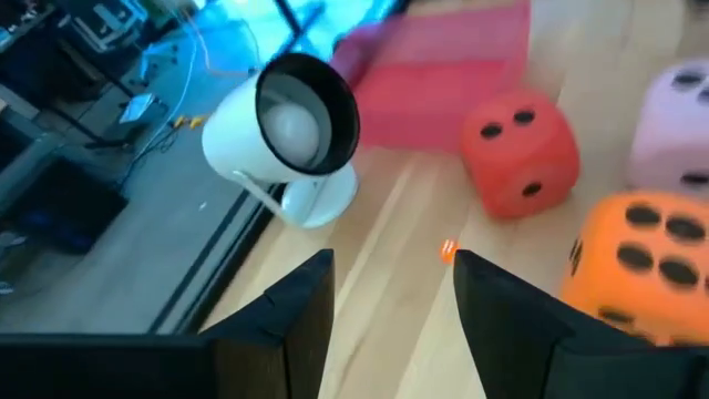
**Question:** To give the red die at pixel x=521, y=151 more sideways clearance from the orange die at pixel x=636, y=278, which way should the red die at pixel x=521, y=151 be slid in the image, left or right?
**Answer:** left

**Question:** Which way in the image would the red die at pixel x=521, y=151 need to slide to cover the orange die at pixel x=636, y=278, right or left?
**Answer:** right

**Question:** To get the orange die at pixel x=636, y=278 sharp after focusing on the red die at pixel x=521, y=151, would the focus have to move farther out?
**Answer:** no

